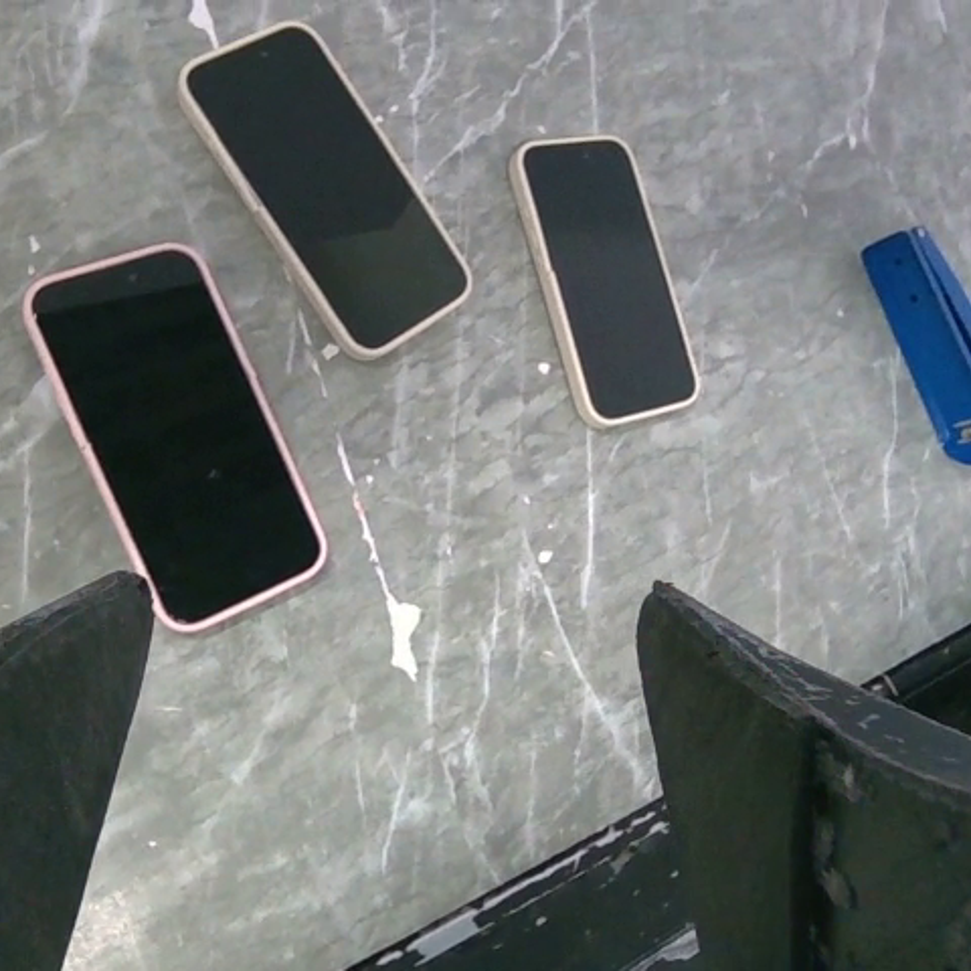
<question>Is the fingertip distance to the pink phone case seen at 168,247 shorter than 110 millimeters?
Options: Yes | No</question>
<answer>No</answer>
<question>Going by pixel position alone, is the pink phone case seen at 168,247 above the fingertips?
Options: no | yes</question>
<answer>yes</answer>
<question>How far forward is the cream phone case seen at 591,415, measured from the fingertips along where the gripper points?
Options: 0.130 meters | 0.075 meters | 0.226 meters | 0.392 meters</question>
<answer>0.226 meters</answer>
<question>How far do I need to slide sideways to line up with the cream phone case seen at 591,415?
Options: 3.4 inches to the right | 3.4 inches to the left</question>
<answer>3.4 inches to the right</answer>
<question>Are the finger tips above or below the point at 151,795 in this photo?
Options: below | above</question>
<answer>above</answer>
